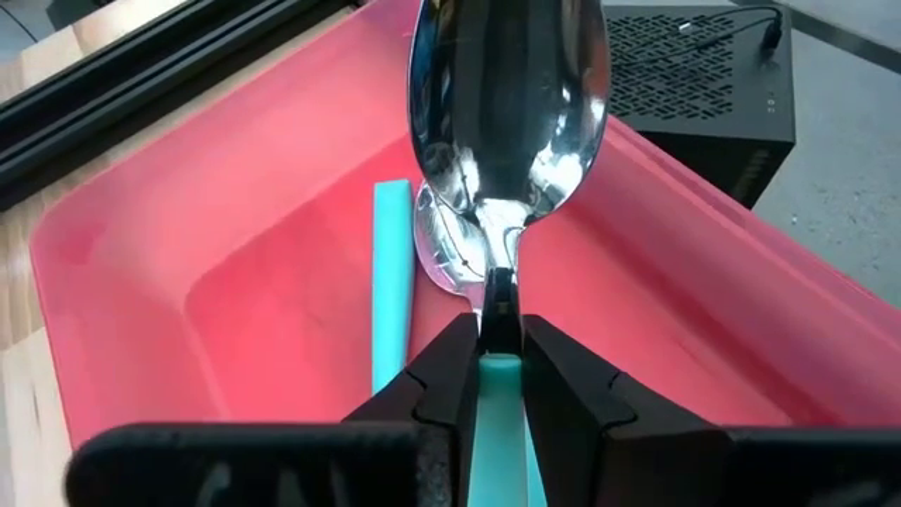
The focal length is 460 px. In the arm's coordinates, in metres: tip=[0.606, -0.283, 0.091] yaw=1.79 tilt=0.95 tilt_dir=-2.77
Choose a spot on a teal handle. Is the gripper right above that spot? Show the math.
Teal handle: at (499, 423)
Spot straight below the gripper: (501, 333)
Offset right in the picture ≈ -0.002 m
Offset up in the picture ≈ -0.021 m
Picture right, in the arm's axes = (cos(yaw), sin(yaw)) = (cos(1.79), sin(1.79)) = (-0.217, 0.976)
Picture up, in the arm's axes = (-sin(yaw), cos(yaw)) = (-0.976, -0.217)
Move = offset right × picture right + offset up × picture up = -0.002 × (-0.217, 0.976) + (-0.021) × (-0.976, -0.217) = (0.021, 0.003) m
Target = tip + move = (0.606, -0.283) + (0.021, 0.003) = (0.627, -0.280) m
Length of the move = √(0.021² + 0.003²) = 0.021 m
Lined up (within 0.02 m)? 0.021 ≥ 0.02, so no
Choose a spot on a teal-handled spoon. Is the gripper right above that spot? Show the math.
Teal-handled spoon: at (504, 97)
Spot straight below the gripper: (501, 333)
Offset right in the picture ≈ 0.007 m
Offset up in the picture ≈ 0.042 m
Picture right, in the arm's axes = (cos(yaw), sin(yaw)) = (cos(1.79), sin(1.79)) = (-0.217, 0.976)
Picture up, in the arm's axes = (-sin(yaw), cos(yaw)) = (-0.976, -0.217)
Move = offset right × picture right + offset up × picture up = 0.007 × (-0.217, 0.976) + 0.042 × (-0.976, -0.217) = (-0.043, -0.002) m
Target = tip + move = (0.606, -0.283) + (-0.043, -0.002) = (0.563, -0.285) m
Length of the move = √((-0.043)² + (-0.002)²) = 0.043 m
Lined up (within 0.02 m)? 0.043 ≥ 0.02, so no
